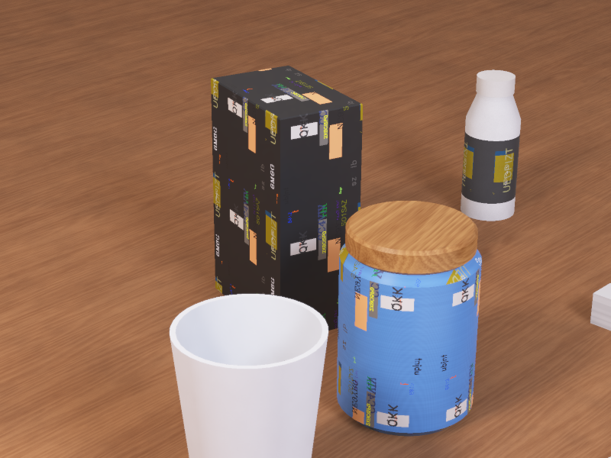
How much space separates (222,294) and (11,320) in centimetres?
14.9

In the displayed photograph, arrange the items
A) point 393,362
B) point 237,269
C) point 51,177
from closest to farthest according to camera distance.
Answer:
1. point 393,362
2. point 237,269
3. point 51,177

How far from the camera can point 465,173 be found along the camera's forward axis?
43.29 inches

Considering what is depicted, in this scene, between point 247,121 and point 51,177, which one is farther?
point 51,177

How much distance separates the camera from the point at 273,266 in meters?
0.895

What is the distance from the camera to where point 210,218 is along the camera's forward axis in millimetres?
1101

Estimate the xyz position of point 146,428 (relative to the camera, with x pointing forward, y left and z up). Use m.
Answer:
(0.815, 0.095, -0.119)

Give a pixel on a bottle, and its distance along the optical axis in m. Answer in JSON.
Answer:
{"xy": [491, 149], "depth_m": 1.076}

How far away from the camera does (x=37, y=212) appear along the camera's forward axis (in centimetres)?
111.0

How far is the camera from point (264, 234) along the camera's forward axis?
0.898m

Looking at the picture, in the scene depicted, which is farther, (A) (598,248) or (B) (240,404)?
(A) (598,248)

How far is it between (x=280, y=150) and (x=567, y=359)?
0.765 ft

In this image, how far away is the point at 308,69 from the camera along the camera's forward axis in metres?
1.468

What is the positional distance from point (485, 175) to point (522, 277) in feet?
0.370

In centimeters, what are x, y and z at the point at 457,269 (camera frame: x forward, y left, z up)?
(77.4, -8.6, -2.3)

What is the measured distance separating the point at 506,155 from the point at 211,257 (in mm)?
247

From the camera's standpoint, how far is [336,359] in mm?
893

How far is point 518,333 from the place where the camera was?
0.926m
